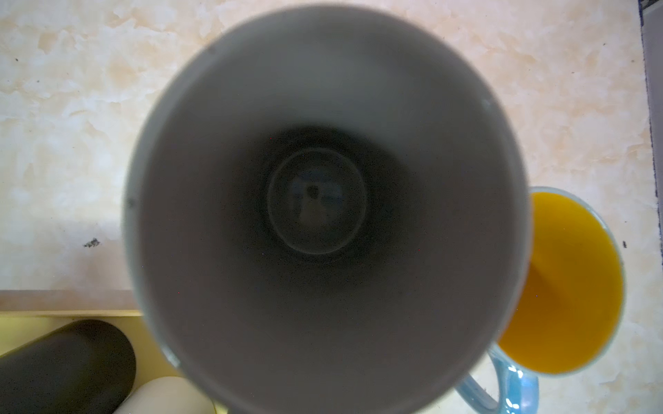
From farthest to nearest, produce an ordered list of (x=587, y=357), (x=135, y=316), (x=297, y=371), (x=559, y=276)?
1. (x=135, y=316)
2. (x=559, y=276)
3. (x=587, y=357)
4. (x=297, y=371)

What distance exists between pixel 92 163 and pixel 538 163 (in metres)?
0.437

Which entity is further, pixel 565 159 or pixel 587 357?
pixel 565 159

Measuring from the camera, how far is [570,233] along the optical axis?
13.0cm

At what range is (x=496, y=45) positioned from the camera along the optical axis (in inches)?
9.91

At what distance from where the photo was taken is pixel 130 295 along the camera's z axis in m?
0.204

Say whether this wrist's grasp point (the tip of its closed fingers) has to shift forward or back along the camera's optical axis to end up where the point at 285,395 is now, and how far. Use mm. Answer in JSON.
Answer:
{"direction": "back", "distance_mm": 45}

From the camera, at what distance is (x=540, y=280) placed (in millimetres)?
151

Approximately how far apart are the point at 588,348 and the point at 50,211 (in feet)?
1.270

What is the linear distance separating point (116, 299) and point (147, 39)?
0.228m

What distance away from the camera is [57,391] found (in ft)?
0.464

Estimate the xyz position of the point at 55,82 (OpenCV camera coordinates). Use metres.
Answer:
(-0.246, -0.098, 0.214)

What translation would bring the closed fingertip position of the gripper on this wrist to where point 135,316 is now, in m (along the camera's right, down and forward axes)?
(-0.158, 0.046, 0.105)

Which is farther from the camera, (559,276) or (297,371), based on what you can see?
(559,276)

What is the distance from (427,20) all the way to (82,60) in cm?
34.5

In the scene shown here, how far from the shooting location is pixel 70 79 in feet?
0.705

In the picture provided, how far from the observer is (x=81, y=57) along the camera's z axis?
21.7cm

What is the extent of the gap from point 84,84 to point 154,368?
0.814 ft

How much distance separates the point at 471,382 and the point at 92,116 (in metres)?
0.371

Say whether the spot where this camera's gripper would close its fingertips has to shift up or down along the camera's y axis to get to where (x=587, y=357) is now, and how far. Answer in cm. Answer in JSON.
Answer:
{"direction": "down", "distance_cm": 2.4}

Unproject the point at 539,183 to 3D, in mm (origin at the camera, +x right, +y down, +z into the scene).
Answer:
(228, -12, 242)

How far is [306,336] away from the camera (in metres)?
0.070

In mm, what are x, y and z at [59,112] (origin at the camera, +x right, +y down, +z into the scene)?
(-240, -71, 212)

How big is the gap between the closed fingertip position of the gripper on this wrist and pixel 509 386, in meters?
0.115

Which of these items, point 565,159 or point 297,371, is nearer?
point 297,371

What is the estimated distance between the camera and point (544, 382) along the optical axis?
22.7cm

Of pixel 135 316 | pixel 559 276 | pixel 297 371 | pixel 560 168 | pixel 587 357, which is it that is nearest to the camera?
pixel 297 371
